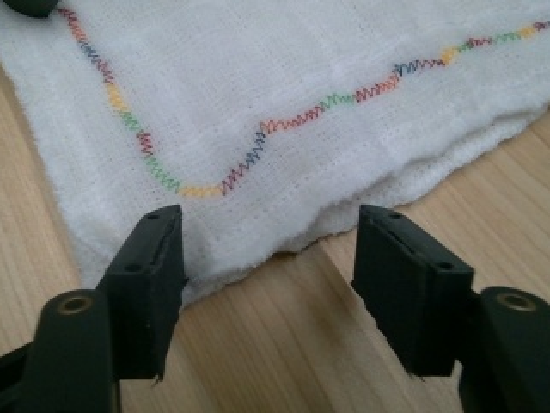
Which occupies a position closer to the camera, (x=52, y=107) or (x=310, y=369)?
(x=310, y=369)

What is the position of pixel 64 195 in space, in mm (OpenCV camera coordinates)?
(-67, -4, 113)

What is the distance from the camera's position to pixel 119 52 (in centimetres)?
13.6

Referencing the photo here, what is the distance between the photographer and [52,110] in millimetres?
124

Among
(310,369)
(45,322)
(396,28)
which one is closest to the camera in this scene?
(45,322)

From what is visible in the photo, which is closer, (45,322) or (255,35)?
(45,322)

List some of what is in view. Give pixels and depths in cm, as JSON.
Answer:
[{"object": "rainbow stitching", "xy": [236, 172], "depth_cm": 12.0}]

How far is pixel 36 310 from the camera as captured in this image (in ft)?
0.33

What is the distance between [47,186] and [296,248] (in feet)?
0.27

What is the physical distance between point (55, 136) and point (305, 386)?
0.11 meters

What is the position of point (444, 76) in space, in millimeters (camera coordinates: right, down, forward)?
(63, -49, 147)

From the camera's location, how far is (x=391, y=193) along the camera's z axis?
129 millimetres

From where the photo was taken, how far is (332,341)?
108 mm

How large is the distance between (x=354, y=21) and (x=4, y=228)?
0.478ft

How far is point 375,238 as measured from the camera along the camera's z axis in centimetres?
8.5

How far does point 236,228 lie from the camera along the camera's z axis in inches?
4.51

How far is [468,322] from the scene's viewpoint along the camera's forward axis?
0.225 feet

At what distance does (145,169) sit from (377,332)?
0.08 metres
